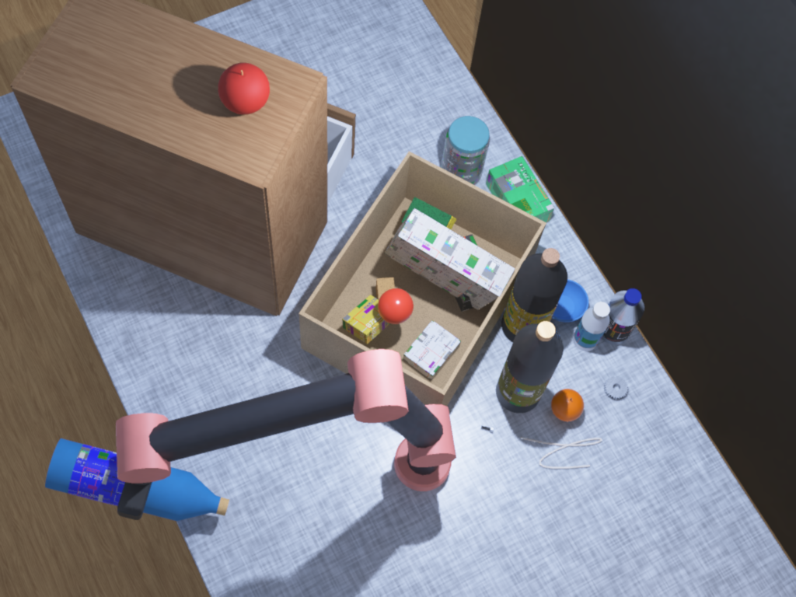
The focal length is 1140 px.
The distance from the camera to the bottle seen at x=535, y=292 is 2.01 m.
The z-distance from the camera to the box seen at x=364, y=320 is 2.14 m.
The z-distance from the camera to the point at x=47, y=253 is 3.00 m.
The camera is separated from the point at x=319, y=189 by 2.13 m.
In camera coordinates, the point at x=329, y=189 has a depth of 2.28 m.
